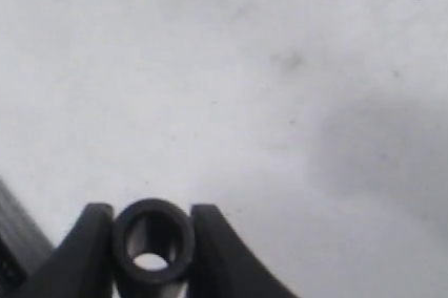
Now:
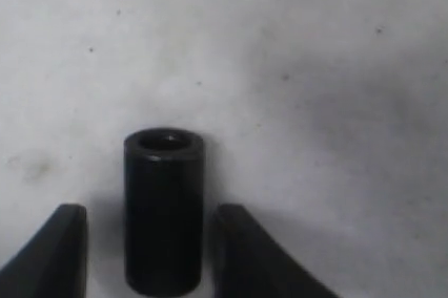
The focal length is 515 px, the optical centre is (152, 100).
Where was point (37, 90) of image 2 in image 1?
[303, 11]
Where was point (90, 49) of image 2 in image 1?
out of view
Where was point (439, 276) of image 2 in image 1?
out of view
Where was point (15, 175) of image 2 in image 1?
[278, 71]
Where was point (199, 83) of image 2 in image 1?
[423, 3]
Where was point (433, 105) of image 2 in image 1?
out of view
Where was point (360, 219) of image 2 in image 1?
out of view
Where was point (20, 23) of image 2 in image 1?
out of view
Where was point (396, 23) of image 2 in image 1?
out of view
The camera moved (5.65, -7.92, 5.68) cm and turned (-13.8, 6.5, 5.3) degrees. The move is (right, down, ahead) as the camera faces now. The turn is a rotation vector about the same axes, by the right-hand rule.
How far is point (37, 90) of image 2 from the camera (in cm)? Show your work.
In image 1: (303, 11)
Lens distortion: small
With the camera's turn undone = (303, 11) rotated by (13.8, -6.5, -5.3) degrees = (235, -133)
Parallax in y = -133 - 90 = -223 px
Pixels from centre = -133 - 100 = -233 px
Depth = (focal length * move down - pixels from centre * move ahead) / parallax = (515 * (-7.92) - (-233) * 5.68) / (-223) = (-4078.8 - (-1323.44)) / (-223) = -2755.36 / (-223) = 12.4 cm
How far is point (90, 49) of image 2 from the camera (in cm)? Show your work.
In image 1: out of view, so can't triangulate
Depth ≈ 11.9 cm
